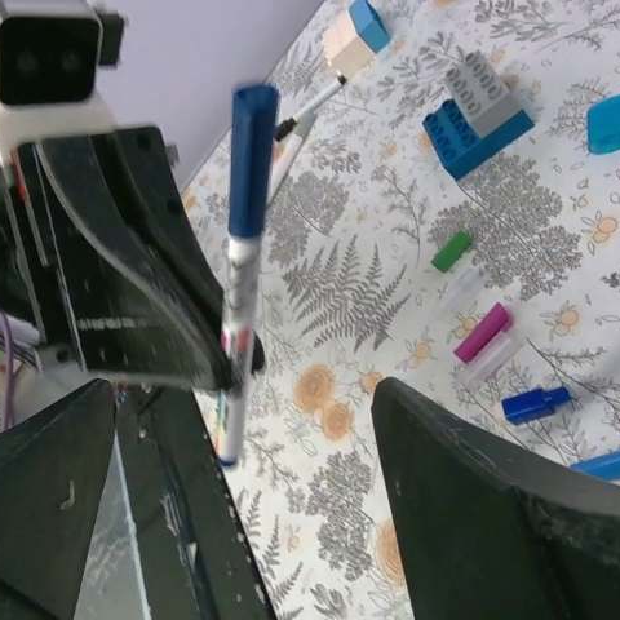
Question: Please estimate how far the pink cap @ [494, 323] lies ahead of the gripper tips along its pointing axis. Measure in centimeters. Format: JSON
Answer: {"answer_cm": 13}

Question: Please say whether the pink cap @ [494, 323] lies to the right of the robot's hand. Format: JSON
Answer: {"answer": true}

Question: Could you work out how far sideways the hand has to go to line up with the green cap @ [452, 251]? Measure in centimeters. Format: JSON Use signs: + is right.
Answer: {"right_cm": 14}

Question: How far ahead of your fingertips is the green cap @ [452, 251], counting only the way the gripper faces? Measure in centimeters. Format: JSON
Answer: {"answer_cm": 20}

